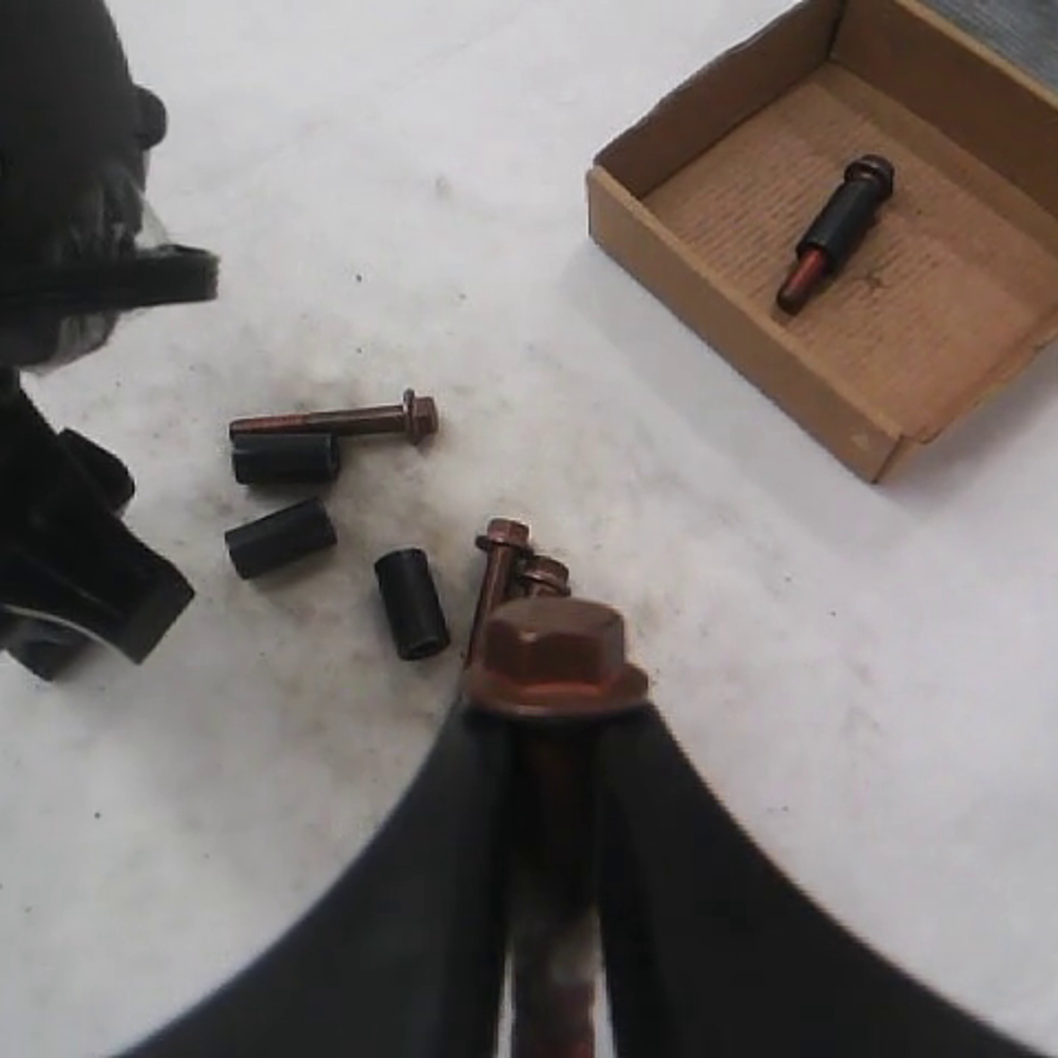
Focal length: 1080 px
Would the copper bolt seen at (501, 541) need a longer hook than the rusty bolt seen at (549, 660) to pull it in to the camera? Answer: Yes
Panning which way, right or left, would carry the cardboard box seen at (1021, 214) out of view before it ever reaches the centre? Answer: Left
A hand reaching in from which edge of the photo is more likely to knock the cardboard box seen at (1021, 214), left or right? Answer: Right
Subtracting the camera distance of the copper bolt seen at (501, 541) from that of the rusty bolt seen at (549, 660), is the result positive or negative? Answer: Negative
